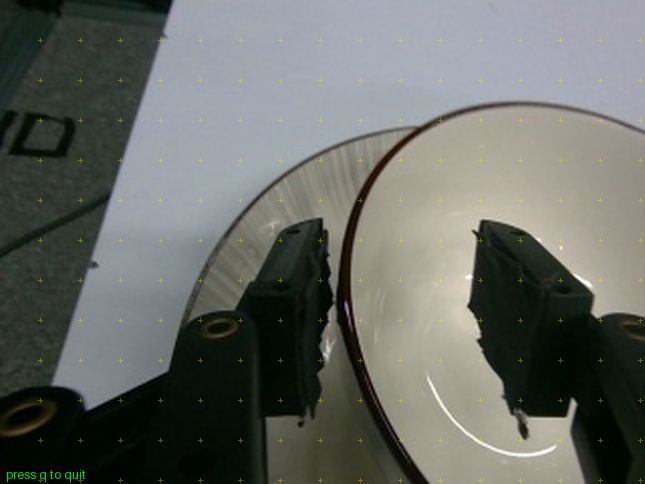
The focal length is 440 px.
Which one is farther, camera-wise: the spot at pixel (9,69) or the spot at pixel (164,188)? The spot at pixel (9,69)
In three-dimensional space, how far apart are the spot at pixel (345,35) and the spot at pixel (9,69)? 1.134 metres
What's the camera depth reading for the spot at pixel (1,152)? 0.951 metres
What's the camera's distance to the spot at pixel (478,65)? 0.234 metres
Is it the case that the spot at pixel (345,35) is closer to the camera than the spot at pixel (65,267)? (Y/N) Y
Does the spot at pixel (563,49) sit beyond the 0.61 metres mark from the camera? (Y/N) N
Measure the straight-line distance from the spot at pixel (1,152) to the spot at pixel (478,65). 1.035 metres
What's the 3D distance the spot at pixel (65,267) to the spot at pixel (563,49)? 0.870 metres
